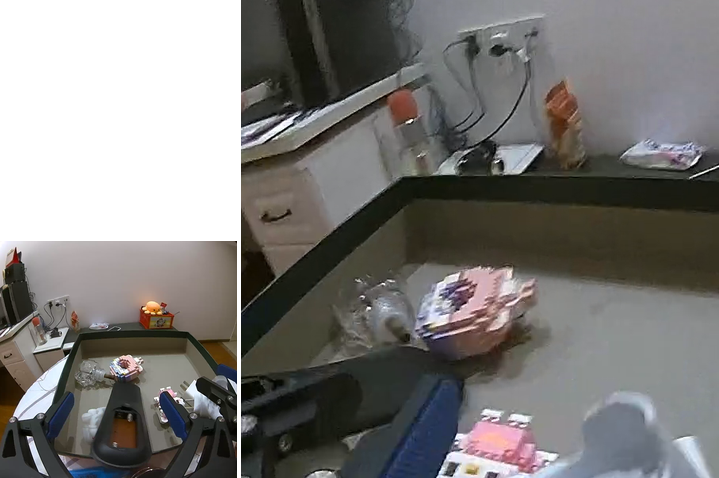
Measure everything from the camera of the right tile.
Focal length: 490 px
The distance from the camera to pixel [253, 416] is five inches.
Comparing pixel [312, 12] with pixel [709, 288], the nearer to the camera is pixel [709, 288].
The distance from pixel [673, 85] to pixel [253, 416] is forty-five inches.
